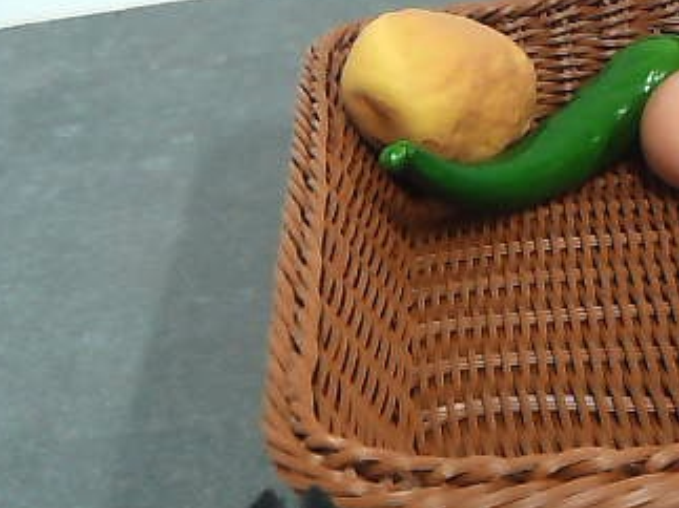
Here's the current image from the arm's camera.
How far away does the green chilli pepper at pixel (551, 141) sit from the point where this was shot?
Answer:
roughly 376 mm
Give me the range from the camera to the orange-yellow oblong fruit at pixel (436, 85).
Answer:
roughly 349 mm
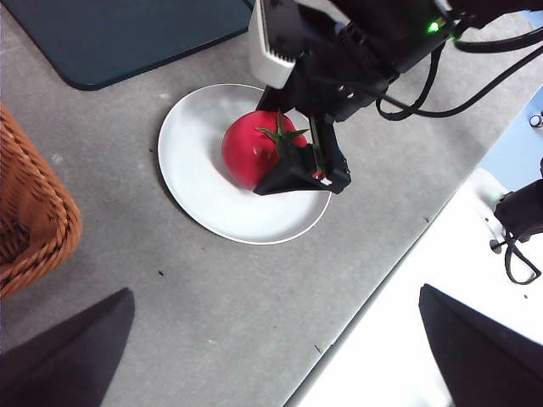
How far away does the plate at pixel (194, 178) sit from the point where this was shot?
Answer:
roughly 381 mm
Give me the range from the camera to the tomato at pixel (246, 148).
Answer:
roughly 355 mm
